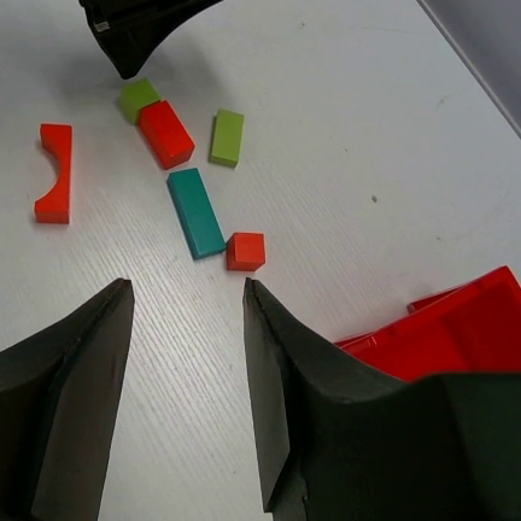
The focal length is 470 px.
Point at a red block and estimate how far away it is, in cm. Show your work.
Pixel: (171, 144)
Opposite edges: (149, 106), (182, 162)
Span in pixels = √((182 - 149)² + (162 - 106)²) = 65 px
True span ≈ 5.5 cm
Distance from the camera = focal length · true span / span in pixels = 470 · 5.5 / 65 = 39.8 cm
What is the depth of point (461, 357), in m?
0.412
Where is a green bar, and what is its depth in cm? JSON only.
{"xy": [227, 134], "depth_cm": 42.2}
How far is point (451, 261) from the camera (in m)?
0.447
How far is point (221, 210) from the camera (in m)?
0.409
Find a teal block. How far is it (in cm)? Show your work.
Pixel: (205, 240)
Opposite edges: (179, 171), (211, 255)
Span in pixels = √((211 - 179)² + (255 - 171)²) = 90 px
True span ≈ 7.6 cm
Distance from the camera = focal length · true span / span in pixels = 470 · 7.6 / 90 = 39.7 cm
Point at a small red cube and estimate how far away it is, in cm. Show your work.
Pixel: (246, 252)
Opposite edges: (227, 252), (264, 252)
Span in pixels = 264 - 227 = 37 px
True span ≈ 3.0 cm
Distance from the camera = focal length · true span / span in pixels = 470 · 3.0 / 37 = 38.1 cm
